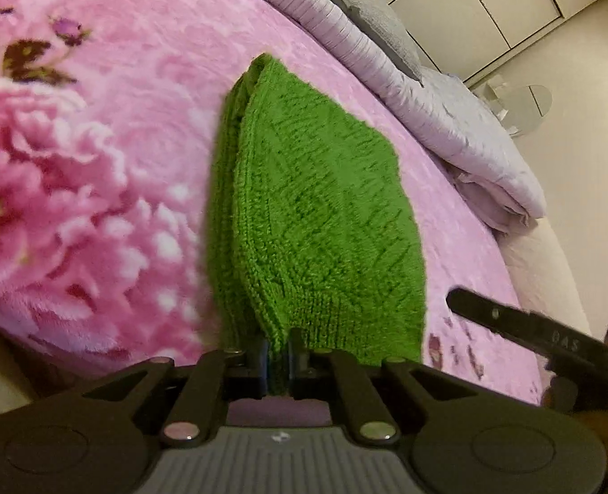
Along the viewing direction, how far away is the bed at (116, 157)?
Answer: It's about 163 mm away.
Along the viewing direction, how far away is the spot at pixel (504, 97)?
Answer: It's about 1700 mm away.
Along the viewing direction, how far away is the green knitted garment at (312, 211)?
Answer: It's about 207 mm away.
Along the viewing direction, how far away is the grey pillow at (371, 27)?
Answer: It's about 722 mm away.
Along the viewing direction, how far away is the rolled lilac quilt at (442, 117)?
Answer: It's about 867 mm away.
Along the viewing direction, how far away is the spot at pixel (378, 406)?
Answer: It's about 69 mm away.
